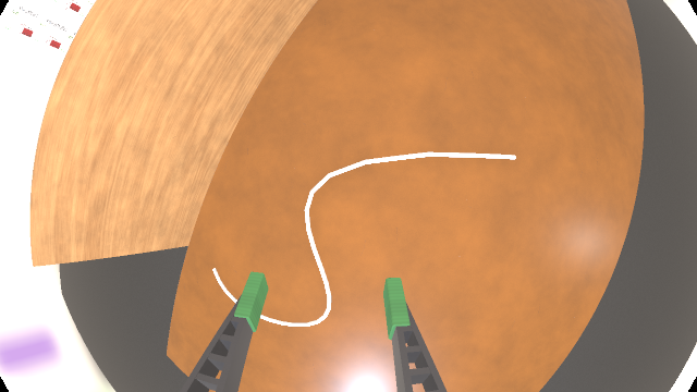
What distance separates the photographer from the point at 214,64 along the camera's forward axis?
0.487 meters

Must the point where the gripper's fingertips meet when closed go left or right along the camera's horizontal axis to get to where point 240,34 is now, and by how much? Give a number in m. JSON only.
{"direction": "left", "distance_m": 0.272}

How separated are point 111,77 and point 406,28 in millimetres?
516

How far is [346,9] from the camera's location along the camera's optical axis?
0.253m

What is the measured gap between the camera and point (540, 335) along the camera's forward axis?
0.622ft

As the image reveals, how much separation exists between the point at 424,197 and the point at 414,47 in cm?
17.0

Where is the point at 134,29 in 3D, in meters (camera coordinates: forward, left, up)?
(0.252, 0.401, 0.311)

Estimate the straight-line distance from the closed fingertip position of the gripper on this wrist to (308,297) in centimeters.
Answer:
14.9

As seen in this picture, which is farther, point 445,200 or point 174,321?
point 174,321

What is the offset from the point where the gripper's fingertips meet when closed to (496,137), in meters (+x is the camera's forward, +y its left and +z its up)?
(0.099, -0.164, 0.104)

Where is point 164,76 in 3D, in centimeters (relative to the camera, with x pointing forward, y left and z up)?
(38.0, 39.9, 25.9)

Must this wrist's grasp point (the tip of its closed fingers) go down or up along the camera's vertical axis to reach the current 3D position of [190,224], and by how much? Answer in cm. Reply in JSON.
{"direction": "down", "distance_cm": 5.1}

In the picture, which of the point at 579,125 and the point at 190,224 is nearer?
the point at 579,125

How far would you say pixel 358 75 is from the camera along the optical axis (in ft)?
0.806

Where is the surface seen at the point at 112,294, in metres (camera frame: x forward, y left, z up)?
(1.451, 2.318, -0.969)

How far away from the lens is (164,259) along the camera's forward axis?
125.4 centimetres

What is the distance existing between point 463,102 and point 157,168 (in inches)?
25.65

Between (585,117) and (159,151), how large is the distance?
803mm

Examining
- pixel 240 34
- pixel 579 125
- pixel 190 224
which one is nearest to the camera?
pixel 579 125

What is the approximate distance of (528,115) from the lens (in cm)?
20.6

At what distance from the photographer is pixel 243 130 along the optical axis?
0.271m

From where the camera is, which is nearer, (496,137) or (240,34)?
(496,137)

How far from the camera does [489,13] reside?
0.709 ft

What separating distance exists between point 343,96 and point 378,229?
0.473 ft

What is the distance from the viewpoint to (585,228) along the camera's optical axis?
18.6cm

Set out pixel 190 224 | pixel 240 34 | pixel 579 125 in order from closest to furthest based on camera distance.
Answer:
pixel 579 125
pixel 240 34
pixel 190 224

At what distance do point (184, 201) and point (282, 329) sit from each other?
22.62 inches
